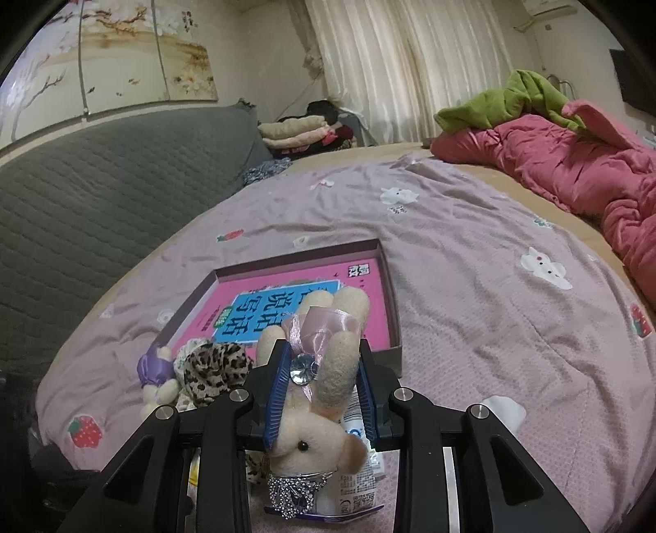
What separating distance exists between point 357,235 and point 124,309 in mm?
502

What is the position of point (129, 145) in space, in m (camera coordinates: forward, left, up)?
(0.632, 0.724, 0.507)

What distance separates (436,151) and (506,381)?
1.022 meters

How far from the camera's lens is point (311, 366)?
11.3 cm

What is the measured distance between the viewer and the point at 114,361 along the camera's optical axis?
0.930ft

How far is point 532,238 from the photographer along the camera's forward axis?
31.3 centimetres

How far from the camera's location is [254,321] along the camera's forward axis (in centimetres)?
32.0

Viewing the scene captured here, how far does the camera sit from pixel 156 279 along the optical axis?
50.6 centimetres

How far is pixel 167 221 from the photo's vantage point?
81.6 cm

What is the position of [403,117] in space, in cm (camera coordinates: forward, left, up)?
(220.2, -85.6, 174.7)

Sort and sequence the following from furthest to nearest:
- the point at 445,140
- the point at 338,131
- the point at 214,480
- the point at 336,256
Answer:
1. the point at 338,131
2. the point at 445,140
3. the point at 336,256
4. the point at 214,480

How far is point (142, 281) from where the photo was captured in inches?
20.44

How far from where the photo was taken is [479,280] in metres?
0.274

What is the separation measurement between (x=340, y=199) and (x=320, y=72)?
2.473 m

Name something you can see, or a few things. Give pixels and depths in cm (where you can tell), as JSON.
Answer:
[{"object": "shallow box", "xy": [389, 294]}, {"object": "grey padded headboard", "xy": [103, 184]}, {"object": "pink quilt", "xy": [574, 164]}, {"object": "small cream plush rabbit", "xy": [307, 438], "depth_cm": 8.9}]

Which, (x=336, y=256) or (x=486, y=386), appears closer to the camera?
(x=486, y=386)

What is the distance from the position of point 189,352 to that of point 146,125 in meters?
1.050

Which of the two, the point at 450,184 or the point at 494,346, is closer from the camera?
the point at 494,346
